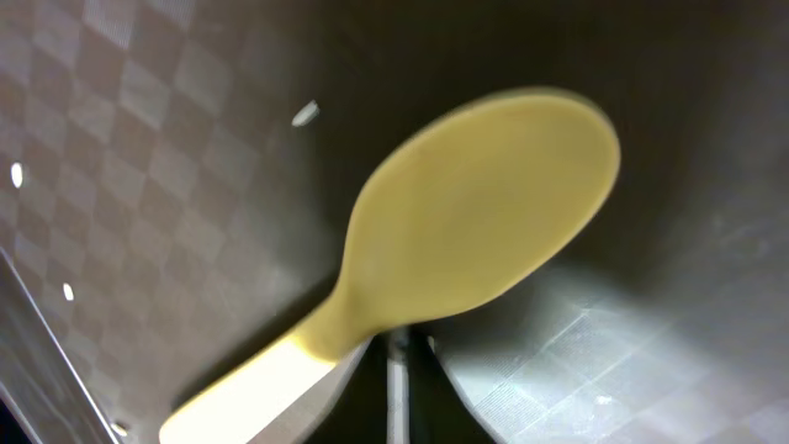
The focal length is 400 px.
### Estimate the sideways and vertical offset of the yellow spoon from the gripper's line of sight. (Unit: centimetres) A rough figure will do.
Translate 2 centimeters to the right and 5 centimeters up.

